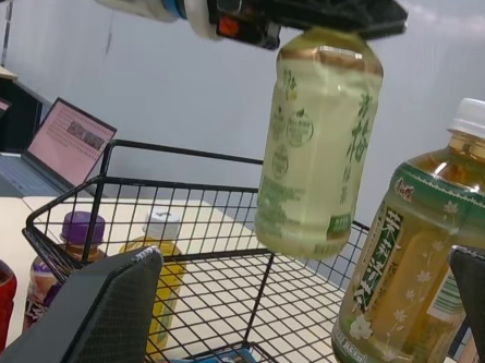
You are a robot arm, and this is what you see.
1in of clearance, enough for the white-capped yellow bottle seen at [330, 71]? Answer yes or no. no
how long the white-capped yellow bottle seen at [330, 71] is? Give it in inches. 5.0in
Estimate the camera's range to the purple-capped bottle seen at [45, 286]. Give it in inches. 12.6in
